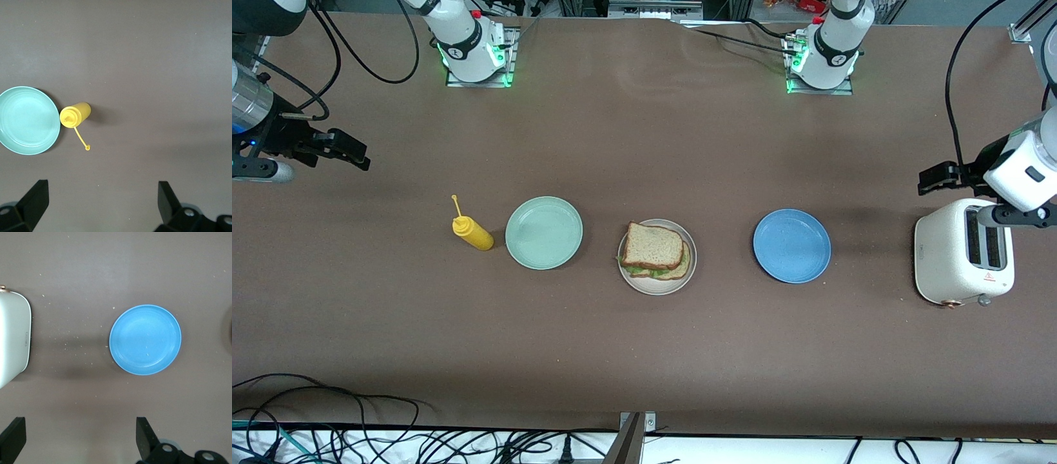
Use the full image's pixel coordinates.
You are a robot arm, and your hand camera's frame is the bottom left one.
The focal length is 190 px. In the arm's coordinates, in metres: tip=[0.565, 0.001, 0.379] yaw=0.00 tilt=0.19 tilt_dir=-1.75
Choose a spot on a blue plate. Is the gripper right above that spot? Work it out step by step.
Blue plate: at (145, 340)
Going straight down, the gripper lands at: (94, 335)
Gap right in the image ≈ 0.147 m
Gap up in the image ≈ -0.015 m
Image right, in the arm's axes = (cos(yaw), sin(yaw)) = (cos(0.00), sin(0.00)) = (1.000, 0.000)
Image up, in the arm's axes = (-sin(yaw), cos(yaw)) = (0.000, 1.000)
Move = gap right × image right + gap up × image up = 0.147 × (1.000, 0.000) + (-0.015) × (0.000, 1.000) = (0.147, -0.015) m
New position = tip + move = (0.565, 0.001) + (0.147, -0.015) = (0.712, -0.014) m
Distance to move = √(0.147² + (-0.015)²) = 0.148 m
Lined up (within 0.02 m)? 0.148 ≥ 0.02, so no
